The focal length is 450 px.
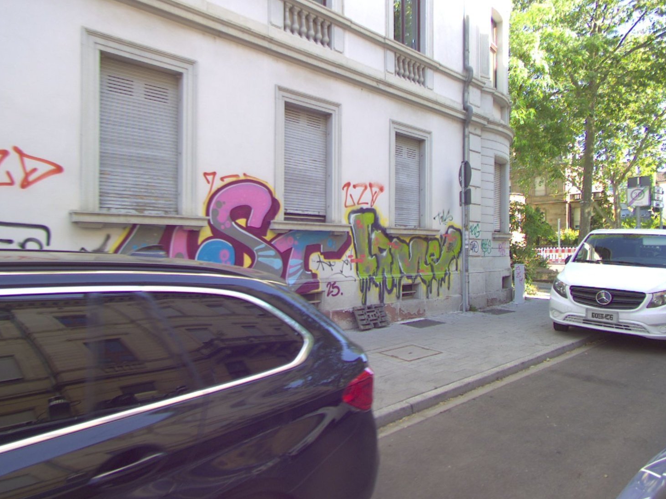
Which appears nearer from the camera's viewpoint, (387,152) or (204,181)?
(204,181)

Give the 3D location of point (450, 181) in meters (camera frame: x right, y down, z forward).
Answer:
(2.57, -1.47, 10.26)

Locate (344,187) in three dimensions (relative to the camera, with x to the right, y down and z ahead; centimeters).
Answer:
(19, -103, 787)

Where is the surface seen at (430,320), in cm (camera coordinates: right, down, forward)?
(187, 131, 894)

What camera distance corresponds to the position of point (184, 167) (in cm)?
577

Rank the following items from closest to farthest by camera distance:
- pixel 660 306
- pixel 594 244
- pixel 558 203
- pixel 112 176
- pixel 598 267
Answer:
pixel 112 176, pixel 660 306, pixel 598 267, pixel 594 244, pixel 558 203

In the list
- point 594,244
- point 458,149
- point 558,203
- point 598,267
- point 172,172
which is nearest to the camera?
point 172,172

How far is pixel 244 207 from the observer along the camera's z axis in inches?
253

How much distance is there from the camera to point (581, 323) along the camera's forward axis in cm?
791

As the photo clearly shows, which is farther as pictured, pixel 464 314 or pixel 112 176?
pixel 464 314

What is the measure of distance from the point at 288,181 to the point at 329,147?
42.3 inches

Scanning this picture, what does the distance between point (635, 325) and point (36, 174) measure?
8.43m

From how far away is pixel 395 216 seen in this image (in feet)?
30.0

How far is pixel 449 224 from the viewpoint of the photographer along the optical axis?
1028 cm

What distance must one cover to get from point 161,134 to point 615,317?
7.22 m

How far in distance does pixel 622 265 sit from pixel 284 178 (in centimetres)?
571

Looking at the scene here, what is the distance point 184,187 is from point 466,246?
6821 millimetres

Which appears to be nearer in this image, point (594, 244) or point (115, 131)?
point (115, 131)

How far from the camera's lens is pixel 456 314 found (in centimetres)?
962

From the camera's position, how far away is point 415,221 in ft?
31.6

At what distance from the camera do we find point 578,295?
7.77 metres

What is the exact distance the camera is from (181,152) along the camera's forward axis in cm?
580

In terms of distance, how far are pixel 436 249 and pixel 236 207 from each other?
5.06m
